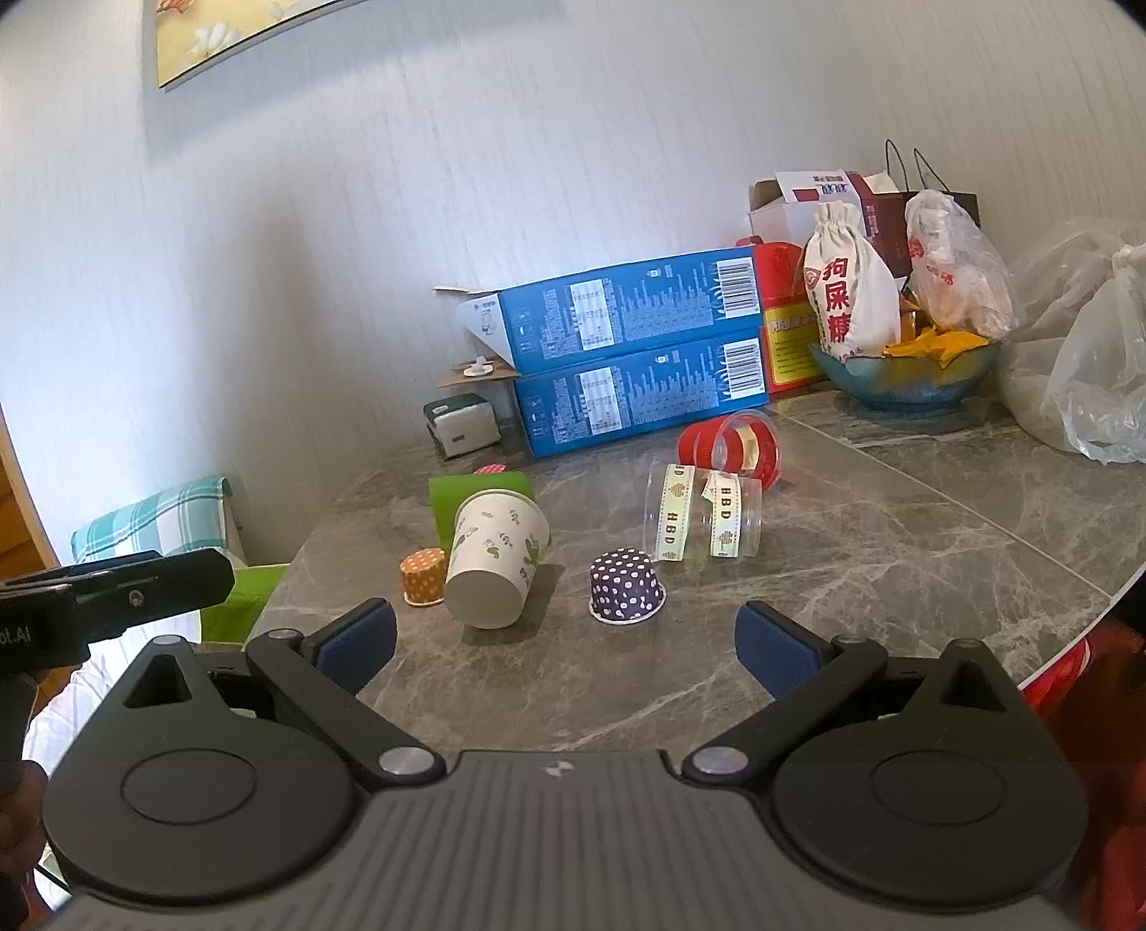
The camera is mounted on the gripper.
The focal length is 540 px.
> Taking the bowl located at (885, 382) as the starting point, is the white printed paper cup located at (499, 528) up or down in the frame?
Down
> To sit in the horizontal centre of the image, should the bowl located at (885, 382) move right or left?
Left
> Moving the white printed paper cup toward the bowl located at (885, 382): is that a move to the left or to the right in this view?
Right
